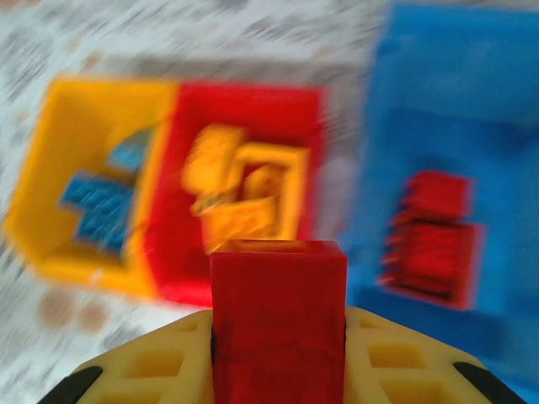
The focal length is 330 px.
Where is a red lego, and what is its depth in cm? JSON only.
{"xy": [280, 290], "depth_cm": 7.0}
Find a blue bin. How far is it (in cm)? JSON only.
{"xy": [451, 108], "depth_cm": 29.3}
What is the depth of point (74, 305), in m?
0.32
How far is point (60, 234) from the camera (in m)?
0.30
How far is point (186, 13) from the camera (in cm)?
37.8
